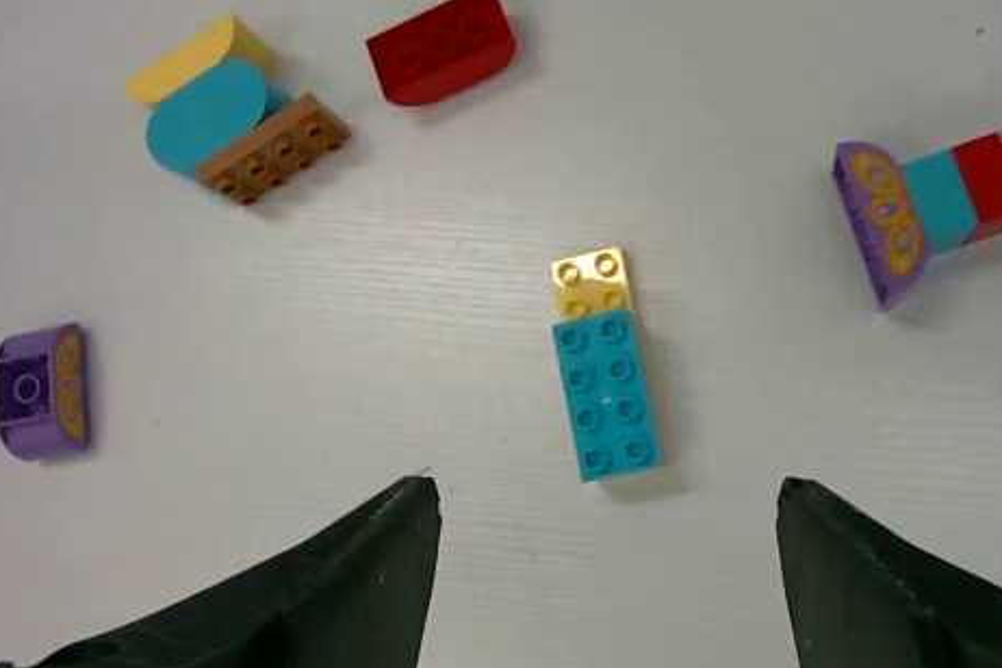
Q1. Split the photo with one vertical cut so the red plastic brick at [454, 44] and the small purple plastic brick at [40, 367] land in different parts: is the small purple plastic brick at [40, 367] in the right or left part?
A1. Left.

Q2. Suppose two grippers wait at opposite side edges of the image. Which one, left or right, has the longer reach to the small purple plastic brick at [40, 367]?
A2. Right.

